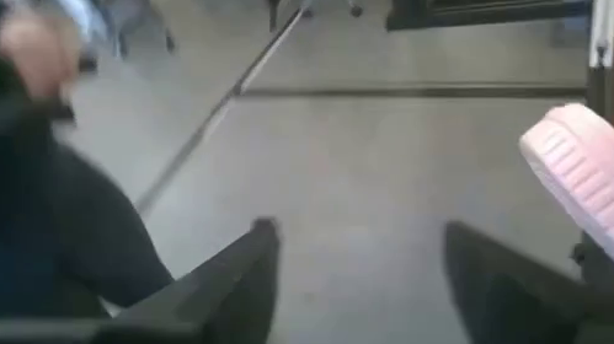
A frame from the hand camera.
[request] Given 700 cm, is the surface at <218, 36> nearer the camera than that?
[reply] Yes
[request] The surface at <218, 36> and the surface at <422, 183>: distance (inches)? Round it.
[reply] 85 in
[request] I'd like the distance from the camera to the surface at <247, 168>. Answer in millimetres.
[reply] 1810 mm
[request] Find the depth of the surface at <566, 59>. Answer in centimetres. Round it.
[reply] 156 cm
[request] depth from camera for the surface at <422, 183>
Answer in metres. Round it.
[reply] 1.41 m
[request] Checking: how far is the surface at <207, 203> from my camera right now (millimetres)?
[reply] 1744 mm
